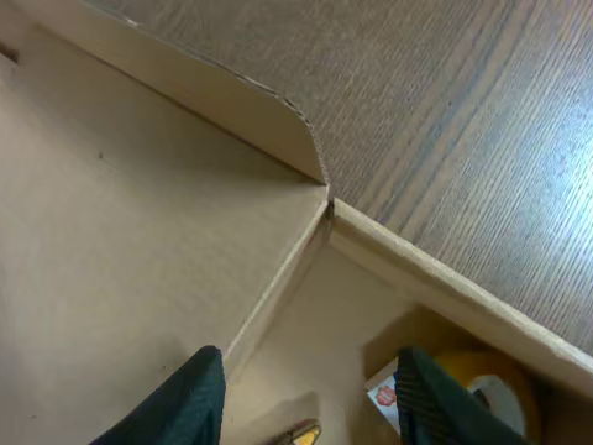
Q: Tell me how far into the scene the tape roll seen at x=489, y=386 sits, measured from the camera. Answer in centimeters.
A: About 17.3 cm.
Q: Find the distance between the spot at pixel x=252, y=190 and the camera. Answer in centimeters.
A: About 11.6 cm.
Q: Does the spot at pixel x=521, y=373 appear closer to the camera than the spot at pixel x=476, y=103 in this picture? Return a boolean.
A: True
